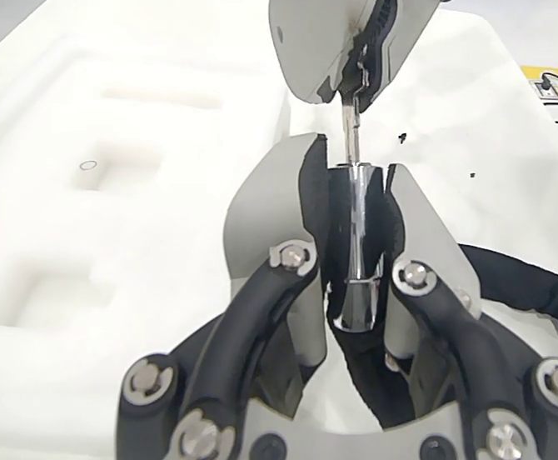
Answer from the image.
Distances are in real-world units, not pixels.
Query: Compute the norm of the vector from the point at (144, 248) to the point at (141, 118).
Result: Just about 12.2 centimetres.
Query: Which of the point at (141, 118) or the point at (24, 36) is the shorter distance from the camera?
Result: The point at (141, 118) is closer.
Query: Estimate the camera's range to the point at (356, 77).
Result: Somewhere near 10.7 centimetres.
